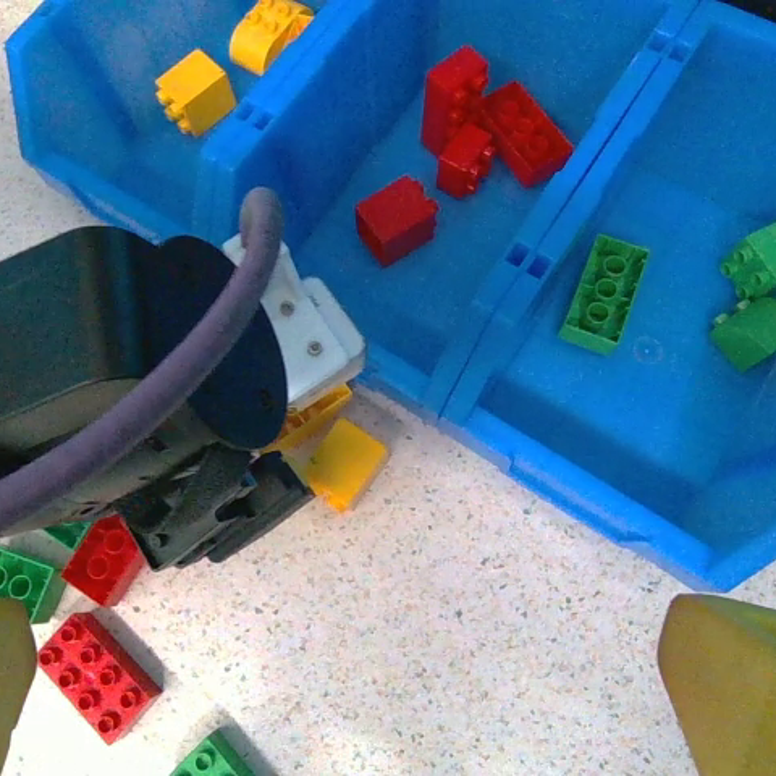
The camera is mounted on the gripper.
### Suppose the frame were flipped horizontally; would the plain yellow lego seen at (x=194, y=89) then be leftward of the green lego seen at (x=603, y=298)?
no

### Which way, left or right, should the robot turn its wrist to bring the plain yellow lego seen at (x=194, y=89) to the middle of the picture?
left

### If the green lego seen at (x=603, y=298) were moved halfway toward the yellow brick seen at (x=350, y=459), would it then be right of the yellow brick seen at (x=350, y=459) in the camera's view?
yes

